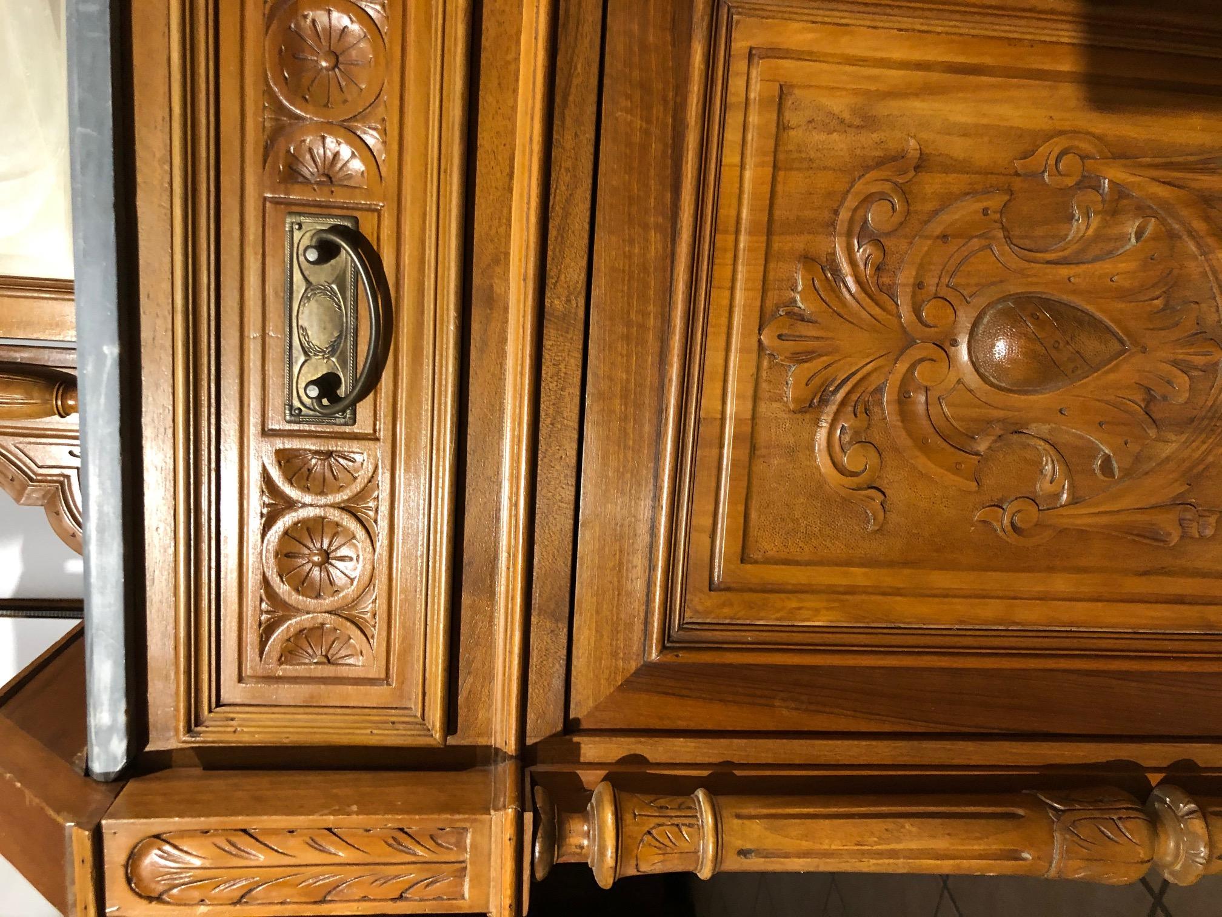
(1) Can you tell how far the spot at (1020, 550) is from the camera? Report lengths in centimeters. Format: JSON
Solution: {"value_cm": 47.2}
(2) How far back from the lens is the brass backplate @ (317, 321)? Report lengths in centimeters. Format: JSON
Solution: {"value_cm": 41.8}
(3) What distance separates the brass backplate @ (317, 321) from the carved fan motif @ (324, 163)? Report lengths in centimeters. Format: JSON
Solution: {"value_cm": 7.6}
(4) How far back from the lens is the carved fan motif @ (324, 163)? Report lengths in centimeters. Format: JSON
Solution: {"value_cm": 41.3}
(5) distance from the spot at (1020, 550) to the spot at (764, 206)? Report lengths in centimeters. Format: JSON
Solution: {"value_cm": 23.5}
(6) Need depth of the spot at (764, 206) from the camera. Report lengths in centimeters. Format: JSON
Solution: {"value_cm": 43.8}
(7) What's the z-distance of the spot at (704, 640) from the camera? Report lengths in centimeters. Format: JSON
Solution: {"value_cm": 46.5}
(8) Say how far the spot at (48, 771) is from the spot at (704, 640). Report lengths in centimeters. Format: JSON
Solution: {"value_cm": 34.3}
